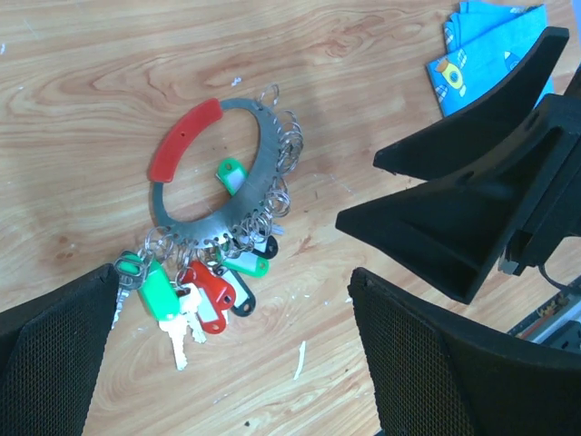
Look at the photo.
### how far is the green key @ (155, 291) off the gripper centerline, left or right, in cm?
5.7 cm to the left

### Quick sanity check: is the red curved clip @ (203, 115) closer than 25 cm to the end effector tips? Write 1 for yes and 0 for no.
1

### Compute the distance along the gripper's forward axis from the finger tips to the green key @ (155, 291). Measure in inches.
~2.4 in

